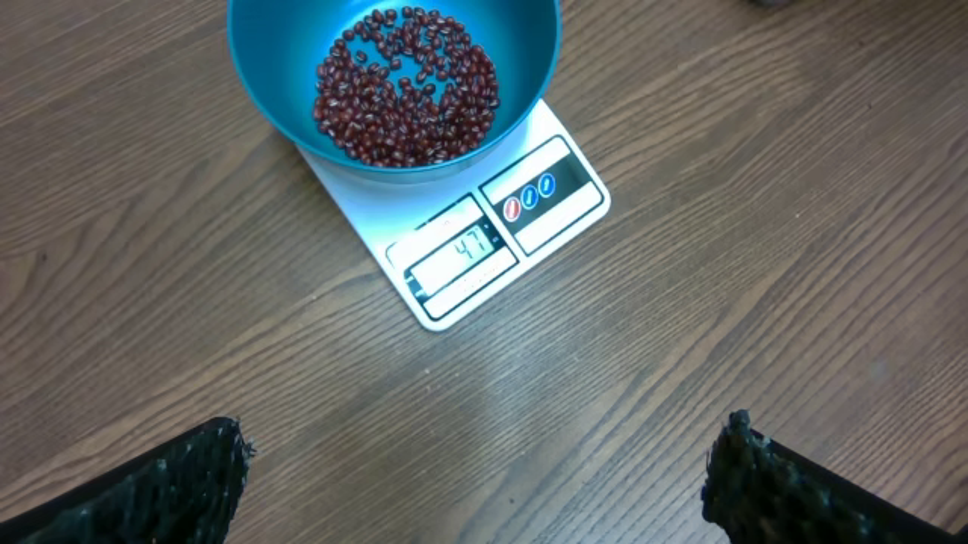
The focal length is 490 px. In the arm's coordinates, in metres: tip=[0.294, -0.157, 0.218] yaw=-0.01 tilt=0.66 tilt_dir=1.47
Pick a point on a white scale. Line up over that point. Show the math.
White scale: pixel (459, 231)
Going straight down, the gripper lands at: (459, 395)
Error right in the image ~ -0.002 m
Error up in the image ~ 0.102 m
Image right, in the arm's axes = (cos(yaw), sin(yaw)) = (cos(-0.01), sin(-0.01)) = (1.000, -0.010)
Image up, in the arm's axes = (-sin(yaw), cos(yaw)) = (0.010, 1.000)
Move = error right * image right + error up * image up = -0.002 * (1.000, -0.010) + 0.102 * (0.010, 1.000) = (-0.001, 0.102) m
Goal = tip + move = (0.294, -0.157) + (-0.001, 0.102) = (0.293, -0.055) m
Distance to move = sqrt((-0.001)**2 + 0.102**2) = 0.102 m
Lined up before the move (within 0.02 m)? 0.102 >= 0.02, so no
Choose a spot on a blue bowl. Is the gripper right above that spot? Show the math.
Blue bowl: pixel (283, 30)
Going straight down, the gripper lands at: (459, 395)
Error right in the image ~ -0.104 m
Error up in the image ~ 0.203 m
Image right, in the arm's axes = (cos(yaw), sin(yaw)) = (cos(-0.01), sin(-0.01)) = (1.000, -0.010)
Image up, in the arm's axes = (-sin(yaw), cos(yaw)) = (0.010, 1.000)
Move = error right * image right + error up * image up = -0.104 * (1.000, -0.010) + 0.203 * (0.010, 1.000) = (-0.102, 0.204) m
Goal = tip + move = (0.294, -0.157) + (-0.102, 0.204) = (0.192, 0.047) m
Distance to move = sqrt((-0.102)**2 + 0.204**2) = 0.228 m
Lined up (within 0.02 m)? 0.228 >= 0.02, so no
